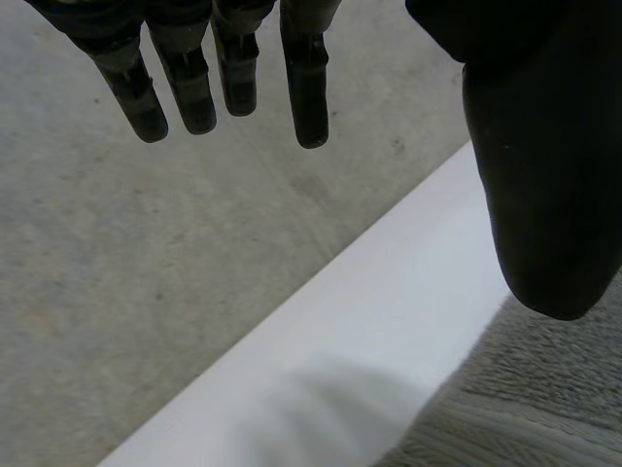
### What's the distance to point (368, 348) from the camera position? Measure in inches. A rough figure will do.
10 inches

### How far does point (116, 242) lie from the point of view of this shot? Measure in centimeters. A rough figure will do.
41 centimeters

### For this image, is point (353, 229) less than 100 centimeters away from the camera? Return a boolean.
true

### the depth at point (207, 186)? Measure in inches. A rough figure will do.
18 inches

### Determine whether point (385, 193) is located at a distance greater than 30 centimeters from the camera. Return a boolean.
true

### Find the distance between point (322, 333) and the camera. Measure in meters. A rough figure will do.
0.33 meters

